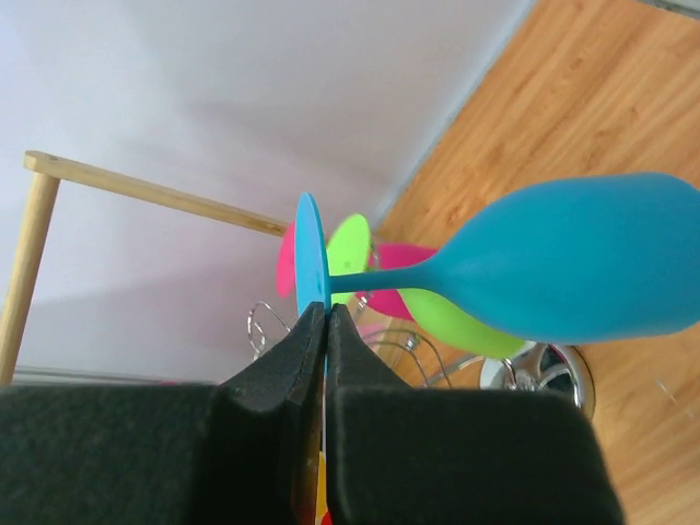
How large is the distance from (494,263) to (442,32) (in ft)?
2.145

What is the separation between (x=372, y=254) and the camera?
0.294 m

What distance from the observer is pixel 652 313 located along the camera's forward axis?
0.552 ft

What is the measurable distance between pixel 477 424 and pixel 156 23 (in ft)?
2.308

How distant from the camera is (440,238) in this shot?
2.387 feet

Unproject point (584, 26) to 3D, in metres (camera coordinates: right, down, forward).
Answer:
(0.328, -0.321, 0.580)

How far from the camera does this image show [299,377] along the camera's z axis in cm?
8.4

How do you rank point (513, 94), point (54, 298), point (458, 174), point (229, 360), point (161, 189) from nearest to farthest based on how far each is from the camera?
point (161, 189)
point (513, 94)
point (458, 174)
point (54, 298)
point (229, 360)

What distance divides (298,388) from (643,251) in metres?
0.152

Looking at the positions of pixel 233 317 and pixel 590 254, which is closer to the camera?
pixel 590 254

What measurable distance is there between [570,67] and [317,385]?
66.2cm

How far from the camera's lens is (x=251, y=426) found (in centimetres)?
4.3

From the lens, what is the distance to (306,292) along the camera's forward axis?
0.174 m

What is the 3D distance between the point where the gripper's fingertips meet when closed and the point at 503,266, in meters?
0.072

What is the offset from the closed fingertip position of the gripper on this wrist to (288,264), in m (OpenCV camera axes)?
(-0.051, -0.015, 0.267)

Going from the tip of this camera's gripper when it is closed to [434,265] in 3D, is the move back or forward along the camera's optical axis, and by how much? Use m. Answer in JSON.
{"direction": "forward", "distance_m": 0.022}

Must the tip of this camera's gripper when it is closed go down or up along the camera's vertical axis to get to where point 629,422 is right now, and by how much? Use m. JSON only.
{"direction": "down", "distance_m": 0.148}

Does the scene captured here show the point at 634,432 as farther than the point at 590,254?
Yes

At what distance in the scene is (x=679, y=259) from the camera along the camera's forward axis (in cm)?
16.4

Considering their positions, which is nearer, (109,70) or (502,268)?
(502,268)

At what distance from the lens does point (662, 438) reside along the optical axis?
40.7cm

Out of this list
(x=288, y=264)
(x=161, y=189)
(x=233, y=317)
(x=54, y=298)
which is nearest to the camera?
(x=288, y=264)

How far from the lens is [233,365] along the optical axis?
1.135 metres

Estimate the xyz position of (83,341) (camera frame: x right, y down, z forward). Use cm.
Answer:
(-58.7, 18.3, 94.0)

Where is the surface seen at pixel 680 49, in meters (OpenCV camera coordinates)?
(0.373, -0.234, 0.471)

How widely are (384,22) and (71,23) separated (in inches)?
17.32

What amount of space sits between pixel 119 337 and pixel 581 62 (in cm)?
102.0
